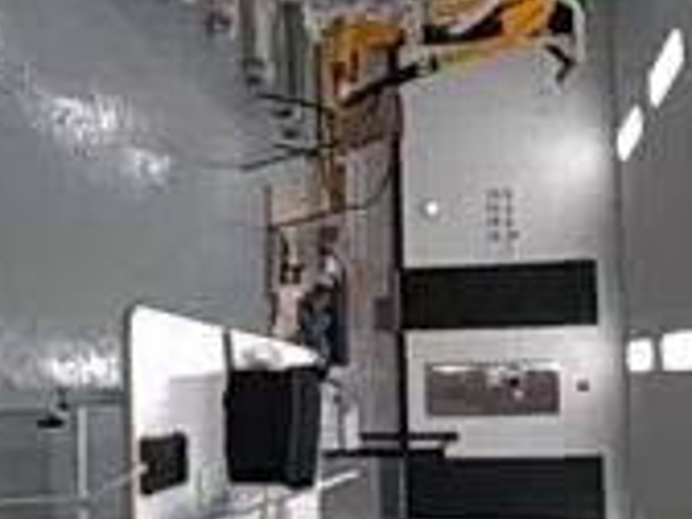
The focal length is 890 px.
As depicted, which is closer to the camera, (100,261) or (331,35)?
(100,261)

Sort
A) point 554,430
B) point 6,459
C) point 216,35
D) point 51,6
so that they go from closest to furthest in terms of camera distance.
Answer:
point 6,459, point 51,6, point 216,35, point 554,430

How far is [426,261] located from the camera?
33.474ft

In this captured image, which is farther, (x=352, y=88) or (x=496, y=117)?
(x=496, y=117)

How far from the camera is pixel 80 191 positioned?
259.6 centimetres

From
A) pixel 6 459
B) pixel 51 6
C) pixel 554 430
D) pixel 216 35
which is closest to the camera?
pixel 6 459

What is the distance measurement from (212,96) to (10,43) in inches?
65.95

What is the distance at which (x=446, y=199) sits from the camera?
33.476ft

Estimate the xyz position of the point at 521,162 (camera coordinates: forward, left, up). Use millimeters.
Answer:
(10013, -1923, 1056)

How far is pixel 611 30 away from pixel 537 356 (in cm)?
366.0

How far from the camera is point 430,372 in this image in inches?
398.76

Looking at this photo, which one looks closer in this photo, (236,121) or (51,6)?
(51,6)

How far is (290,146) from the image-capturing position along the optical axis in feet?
17.412

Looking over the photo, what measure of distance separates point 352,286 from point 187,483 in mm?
5468

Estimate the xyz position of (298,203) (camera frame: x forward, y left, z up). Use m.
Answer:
(5.427, 0.290, 0.329)

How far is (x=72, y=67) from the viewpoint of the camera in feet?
8.488

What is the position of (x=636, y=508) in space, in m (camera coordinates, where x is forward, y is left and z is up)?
(9.424, -3.091, -2.668)

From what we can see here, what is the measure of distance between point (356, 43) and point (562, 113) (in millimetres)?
4046

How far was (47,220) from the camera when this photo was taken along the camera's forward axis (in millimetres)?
2382

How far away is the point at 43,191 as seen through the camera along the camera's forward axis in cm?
237.7

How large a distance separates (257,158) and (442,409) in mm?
6146

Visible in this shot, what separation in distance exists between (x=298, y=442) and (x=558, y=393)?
8.742m

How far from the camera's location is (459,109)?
33.227 feet
